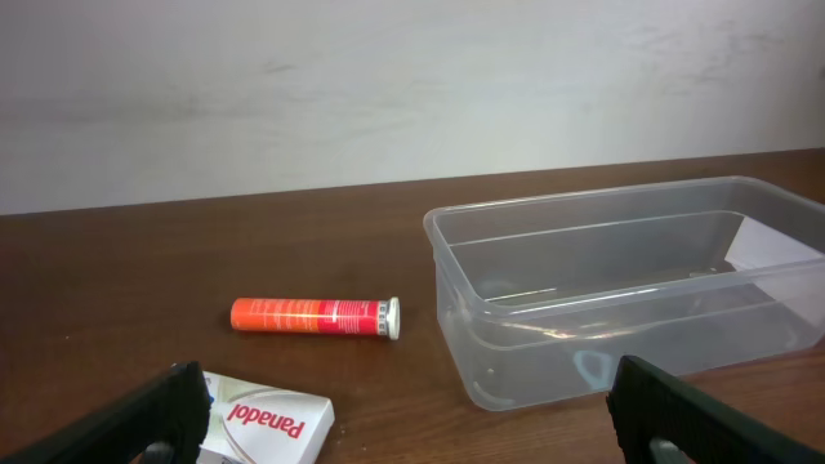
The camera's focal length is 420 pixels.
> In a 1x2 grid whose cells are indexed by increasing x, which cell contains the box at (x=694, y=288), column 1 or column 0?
column 1
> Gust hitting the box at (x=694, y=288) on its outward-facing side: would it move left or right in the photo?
left
